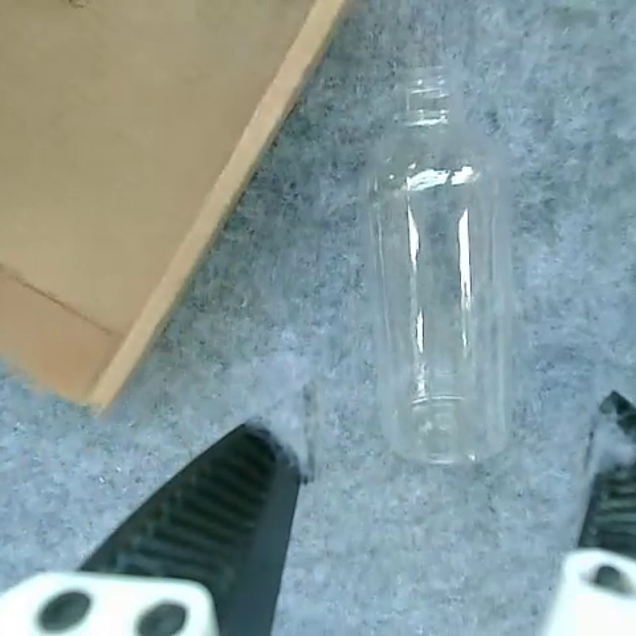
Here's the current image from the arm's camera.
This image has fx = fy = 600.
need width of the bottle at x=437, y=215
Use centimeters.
4.5
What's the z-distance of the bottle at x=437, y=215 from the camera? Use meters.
0.189
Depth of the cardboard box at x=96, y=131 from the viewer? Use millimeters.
185
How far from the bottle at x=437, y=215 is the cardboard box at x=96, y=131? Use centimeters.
10.9
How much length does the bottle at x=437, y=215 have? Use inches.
5.3
